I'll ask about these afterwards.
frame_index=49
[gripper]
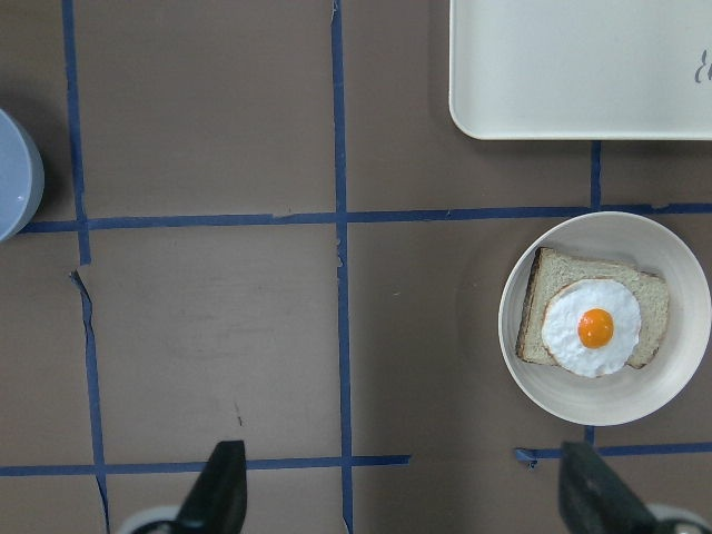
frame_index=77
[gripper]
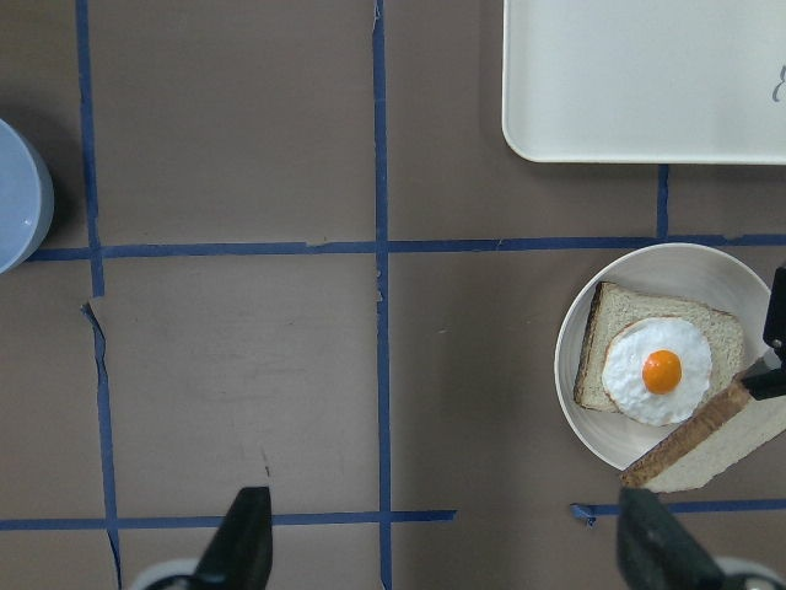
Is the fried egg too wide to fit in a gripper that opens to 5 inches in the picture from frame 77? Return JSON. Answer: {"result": false}
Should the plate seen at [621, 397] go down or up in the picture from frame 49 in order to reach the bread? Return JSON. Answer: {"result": "up"}
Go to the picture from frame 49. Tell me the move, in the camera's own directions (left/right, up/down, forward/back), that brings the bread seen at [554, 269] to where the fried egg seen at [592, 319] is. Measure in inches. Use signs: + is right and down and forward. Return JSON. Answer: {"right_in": 1.3, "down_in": 1.8, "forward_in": -0.2}
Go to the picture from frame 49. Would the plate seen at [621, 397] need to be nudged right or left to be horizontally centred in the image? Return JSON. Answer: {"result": "left"}
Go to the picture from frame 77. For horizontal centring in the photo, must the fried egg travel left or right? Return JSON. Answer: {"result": "left"}
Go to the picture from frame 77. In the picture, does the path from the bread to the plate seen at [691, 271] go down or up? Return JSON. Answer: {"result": "up"}
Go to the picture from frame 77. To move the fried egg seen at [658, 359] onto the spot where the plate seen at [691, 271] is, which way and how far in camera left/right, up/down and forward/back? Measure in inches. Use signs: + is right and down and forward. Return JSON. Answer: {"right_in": 1.3, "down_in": -2.9, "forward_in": 0.5}
